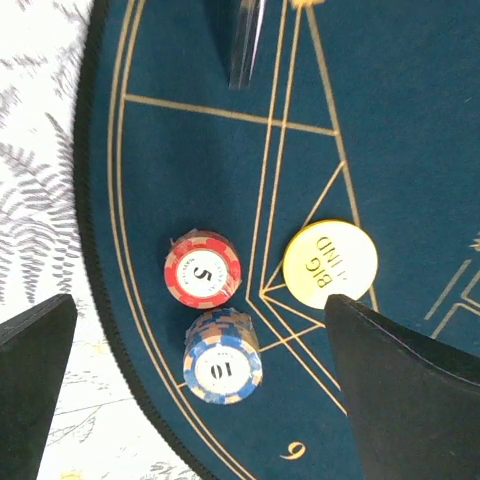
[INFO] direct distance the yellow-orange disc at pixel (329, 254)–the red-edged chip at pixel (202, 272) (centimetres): 6.9
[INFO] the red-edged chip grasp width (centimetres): 4.0
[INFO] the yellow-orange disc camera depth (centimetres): 23.1
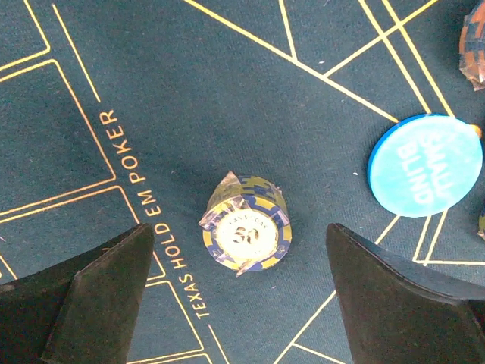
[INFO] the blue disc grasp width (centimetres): 5.0
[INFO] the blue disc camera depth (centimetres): 14.5
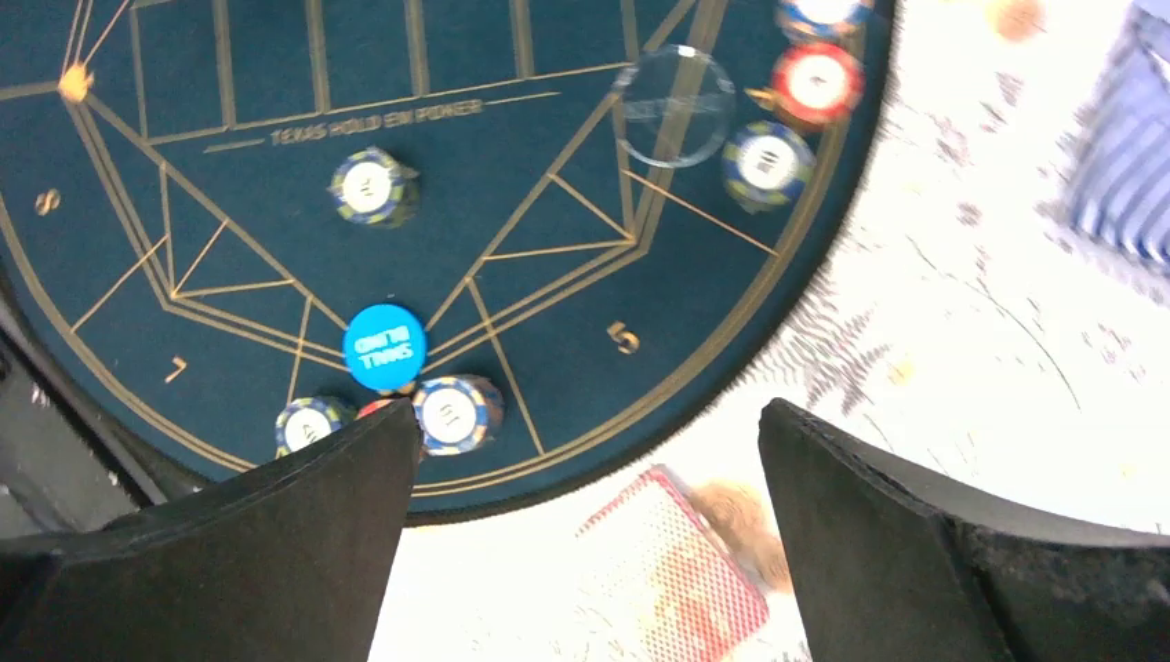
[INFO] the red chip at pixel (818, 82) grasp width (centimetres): 4.4
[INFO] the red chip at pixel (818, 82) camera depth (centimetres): 29.7
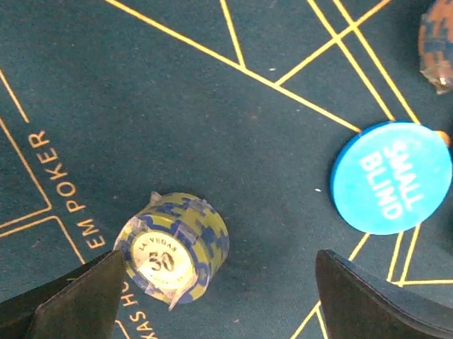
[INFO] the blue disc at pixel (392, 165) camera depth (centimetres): 15.0
